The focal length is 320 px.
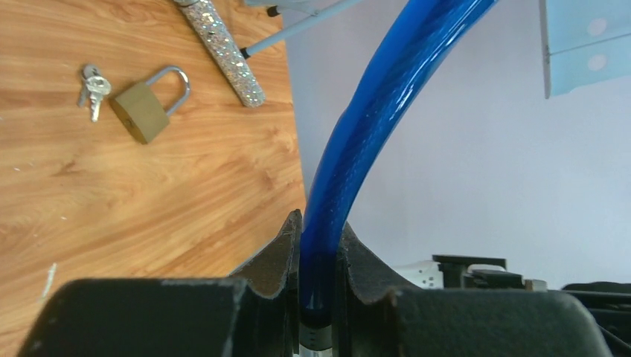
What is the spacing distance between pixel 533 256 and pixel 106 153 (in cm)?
81.2

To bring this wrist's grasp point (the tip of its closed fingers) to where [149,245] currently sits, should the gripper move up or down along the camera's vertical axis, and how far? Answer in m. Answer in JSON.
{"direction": "down", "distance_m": 0.056}

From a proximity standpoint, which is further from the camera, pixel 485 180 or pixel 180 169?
pixel 485 180

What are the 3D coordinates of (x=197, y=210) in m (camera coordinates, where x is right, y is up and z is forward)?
(-0.172, -0.040, 0.446)

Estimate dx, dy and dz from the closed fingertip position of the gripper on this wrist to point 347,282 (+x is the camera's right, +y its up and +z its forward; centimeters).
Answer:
(0.7, -0.6, -7.4)

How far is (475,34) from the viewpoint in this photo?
2.102 feet

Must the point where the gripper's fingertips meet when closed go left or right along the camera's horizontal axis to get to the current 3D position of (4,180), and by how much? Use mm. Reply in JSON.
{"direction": "left", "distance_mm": 248}

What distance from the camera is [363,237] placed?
835 millimetres

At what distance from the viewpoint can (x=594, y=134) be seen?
61.3cm

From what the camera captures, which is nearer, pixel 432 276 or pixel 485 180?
pixel 432 276

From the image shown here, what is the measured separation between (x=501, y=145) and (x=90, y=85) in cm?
70.4

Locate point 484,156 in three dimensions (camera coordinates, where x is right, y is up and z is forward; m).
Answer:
(0.350, 0.054, 0.689)

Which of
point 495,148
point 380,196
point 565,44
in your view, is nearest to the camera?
point 565,44

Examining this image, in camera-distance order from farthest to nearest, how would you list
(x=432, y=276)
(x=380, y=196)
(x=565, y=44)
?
(x=380, y=196) → (x=432, y=276) → (x=565, y=44)

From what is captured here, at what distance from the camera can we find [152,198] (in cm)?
37.7

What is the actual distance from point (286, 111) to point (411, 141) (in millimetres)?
291

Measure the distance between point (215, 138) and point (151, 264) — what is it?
7.92 inches

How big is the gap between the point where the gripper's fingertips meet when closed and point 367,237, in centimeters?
70.4

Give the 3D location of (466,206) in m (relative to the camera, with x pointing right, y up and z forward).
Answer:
(0.331, -0.057, 0.728)

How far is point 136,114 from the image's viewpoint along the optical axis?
34.3 centimetres

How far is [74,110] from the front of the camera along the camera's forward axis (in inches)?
11.79

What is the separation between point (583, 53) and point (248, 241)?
54.5 centimetres

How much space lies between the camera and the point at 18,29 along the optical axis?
26.2 centimetres

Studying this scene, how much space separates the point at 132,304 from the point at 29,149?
1.069 feet

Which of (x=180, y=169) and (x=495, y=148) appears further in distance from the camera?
(x=495, y=148)

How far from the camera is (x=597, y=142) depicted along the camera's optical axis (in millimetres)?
615

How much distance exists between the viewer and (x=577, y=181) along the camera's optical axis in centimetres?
64.2
